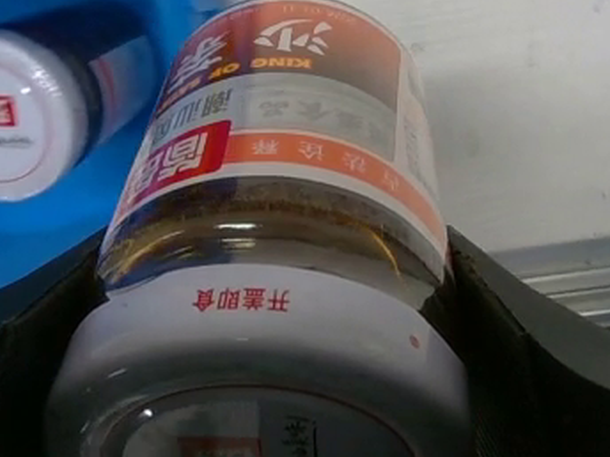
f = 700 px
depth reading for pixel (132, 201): 11 cm.
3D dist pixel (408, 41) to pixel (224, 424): 25 cm.
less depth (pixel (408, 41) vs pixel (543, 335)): Pixel (543, 335).
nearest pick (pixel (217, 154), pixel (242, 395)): Pixel (242, 395).
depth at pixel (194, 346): 8 cm.
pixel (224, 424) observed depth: 9 cm.
